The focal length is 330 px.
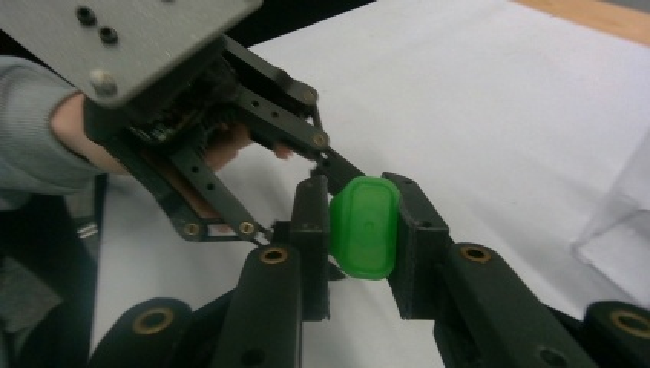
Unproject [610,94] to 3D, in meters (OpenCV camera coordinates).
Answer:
(0.231, -0.072, 0.267)

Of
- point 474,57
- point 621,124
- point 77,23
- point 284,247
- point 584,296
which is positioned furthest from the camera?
point 474,57

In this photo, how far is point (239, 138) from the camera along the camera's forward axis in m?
0.20

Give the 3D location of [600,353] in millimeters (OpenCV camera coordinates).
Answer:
(46, 28, 55)

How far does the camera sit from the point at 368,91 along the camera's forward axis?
1.093ft

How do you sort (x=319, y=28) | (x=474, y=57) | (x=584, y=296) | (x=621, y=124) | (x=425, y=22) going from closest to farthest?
(x=584, y=296) < (x=621, y=124) < (x=474, y=57) < (x=425, y=22) < (x=319, y=28)

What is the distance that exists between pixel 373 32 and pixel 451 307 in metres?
0.40

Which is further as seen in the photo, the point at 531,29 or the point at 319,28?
the point at 319,28

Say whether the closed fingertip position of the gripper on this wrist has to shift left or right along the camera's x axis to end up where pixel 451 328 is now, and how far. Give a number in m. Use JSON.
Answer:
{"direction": "right", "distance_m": 0.018}

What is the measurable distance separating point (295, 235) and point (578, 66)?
344 mm

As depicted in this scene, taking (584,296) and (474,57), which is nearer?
(584,296)

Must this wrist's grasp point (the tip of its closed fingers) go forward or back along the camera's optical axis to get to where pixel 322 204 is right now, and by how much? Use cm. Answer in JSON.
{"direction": "back", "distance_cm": 2.5}

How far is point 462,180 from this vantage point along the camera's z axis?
237 mm

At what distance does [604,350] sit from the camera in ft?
0.18

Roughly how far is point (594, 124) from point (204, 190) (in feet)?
0.92

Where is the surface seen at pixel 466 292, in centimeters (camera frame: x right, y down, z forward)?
(2.6, 2.0, 6.1)

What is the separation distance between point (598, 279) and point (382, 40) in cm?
32.0

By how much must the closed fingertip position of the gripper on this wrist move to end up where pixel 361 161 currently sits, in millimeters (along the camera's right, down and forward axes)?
(21, -24, 157)

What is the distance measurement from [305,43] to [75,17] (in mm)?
356

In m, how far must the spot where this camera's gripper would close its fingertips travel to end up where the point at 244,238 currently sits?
0.05

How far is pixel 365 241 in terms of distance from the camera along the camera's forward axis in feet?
0.28

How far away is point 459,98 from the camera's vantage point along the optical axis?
0.30m

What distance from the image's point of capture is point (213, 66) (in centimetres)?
14.7

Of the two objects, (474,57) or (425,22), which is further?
(425,22)

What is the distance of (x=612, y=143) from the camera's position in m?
0.23

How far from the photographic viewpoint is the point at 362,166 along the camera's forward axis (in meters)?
0.27

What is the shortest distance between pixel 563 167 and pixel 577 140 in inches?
1.27
